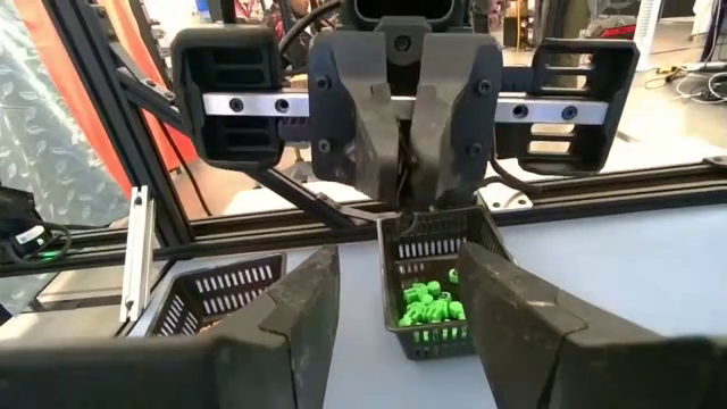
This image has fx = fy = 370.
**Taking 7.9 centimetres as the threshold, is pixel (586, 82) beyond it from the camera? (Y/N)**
Y

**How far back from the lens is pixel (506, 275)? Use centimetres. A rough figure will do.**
8

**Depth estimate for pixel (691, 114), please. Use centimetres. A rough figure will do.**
282

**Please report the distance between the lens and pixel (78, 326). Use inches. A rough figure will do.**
62

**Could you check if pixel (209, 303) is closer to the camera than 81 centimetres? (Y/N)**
Y

